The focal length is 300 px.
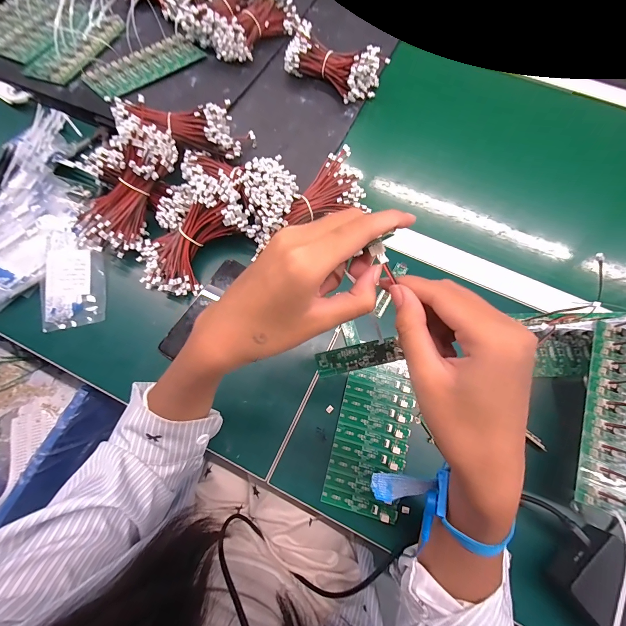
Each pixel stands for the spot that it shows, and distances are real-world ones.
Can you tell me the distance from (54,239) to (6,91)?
1.055ft

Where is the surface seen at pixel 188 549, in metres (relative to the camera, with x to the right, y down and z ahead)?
(-0.105, 0.200, 0.253)

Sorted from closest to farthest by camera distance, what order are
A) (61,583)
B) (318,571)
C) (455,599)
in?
(61,583) < (455,599) < (318,571)

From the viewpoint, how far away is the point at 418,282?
173mm

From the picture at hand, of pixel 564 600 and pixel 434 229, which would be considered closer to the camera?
pixel 564 600

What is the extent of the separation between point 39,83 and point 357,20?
58.1cm

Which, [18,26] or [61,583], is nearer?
[61,583]

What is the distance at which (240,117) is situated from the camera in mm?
499

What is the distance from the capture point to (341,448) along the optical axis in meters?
0.356

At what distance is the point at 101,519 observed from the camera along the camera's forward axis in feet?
0.733

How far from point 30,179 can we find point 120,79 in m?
0.219

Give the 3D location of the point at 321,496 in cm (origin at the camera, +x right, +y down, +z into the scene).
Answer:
(0.9, 20.9, 34.0)

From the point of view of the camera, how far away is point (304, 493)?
34.3 centimetres

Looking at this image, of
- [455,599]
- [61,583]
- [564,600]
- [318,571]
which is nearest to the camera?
[61,583]

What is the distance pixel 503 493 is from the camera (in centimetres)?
15.8

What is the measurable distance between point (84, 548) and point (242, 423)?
17.7 cm

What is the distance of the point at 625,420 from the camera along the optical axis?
1.014ft

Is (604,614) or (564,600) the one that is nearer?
(604,614)

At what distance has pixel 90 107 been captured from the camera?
0.469 m

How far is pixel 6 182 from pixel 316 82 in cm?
52.7

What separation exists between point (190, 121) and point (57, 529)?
468 mm

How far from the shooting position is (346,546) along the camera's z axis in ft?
1.460

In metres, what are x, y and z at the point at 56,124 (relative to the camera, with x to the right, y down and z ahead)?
(-0.422, -0.310, 0.492)
